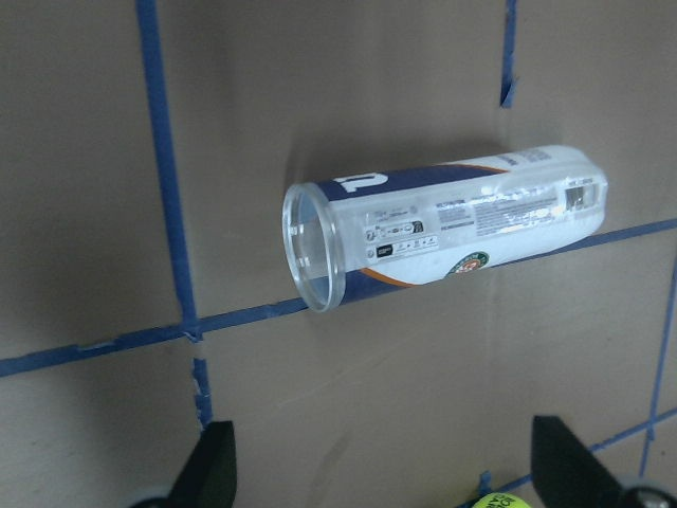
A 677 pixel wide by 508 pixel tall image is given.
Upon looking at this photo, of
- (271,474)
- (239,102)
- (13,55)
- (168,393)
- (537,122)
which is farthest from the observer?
(537,122)

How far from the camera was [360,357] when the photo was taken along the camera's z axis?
0.357 m

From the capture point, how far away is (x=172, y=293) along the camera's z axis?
0.939ft

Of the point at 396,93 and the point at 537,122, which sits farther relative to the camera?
the point at 537,122

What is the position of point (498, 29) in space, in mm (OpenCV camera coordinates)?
(107, -154, 337)

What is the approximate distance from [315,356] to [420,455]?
147 millimetres

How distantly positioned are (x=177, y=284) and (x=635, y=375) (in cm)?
48.8

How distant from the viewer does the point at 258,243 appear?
30.2 centimetres

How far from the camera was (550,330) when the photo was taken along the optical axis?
0.443 meters

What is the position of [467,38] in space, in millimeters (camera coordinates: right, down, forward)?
(83, -144, 328)

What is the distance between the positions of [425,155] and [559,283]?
18.8 cm

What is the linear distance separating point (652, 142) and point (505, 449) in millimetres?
310

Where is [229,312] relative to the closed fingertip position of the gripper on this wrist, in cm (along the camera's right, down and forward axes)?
(-8.3, -2.1, 14.4)

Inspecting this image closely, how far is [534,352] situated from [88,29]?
411 millimetres

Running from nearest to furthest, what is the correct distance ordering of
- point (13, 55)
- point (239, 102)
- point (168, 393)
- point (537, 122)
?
point (13, 55) < point (239, 102) < point (168, 393) < point (537, 122)

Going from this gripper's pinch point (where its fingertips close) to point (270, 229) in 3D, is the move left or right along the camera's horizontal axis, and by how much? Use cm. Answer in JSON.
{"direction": "left", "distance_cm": 5.7}

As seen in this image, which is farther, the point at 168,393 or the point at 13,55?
the point at 168,393

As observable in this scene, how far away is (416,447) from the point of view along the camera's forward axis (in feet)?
1.334

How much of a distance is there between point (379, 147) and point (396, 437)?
23.1 cm

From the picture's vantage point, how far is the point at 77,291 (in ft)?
0.864

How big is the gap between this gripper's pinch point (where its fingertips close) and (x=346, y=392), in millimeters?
205

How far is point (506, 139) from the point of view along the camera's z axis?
36.5 cm

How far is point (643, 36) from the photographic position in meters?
0.399

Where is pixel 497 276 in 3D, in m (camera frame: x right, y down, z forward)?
(0.125, 0.019, 0.397)

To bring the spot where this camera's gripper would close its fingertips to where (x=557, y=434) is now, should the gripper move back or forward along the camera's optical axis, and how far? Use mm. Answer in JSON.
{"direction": "back", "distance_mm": 29}

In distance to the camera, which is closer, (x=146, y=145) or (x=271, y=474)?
(x=146, y=145)

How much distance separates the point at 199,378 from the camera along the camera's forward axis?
30.7 cm
